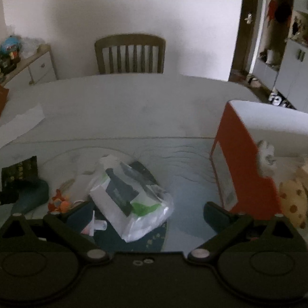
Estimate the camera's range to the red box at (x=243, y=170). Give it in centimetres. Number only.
17.4

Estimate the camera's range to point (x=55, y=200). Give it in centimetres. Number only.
20.8

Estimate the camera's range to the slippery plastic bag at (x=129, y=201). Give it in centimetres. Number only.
18.3

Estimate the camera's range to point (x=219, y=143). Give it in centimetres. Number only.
24.0

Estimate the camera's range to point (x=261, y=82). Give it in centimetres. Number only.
223.3

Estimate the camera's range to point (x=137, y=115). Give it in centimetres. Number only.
35.9

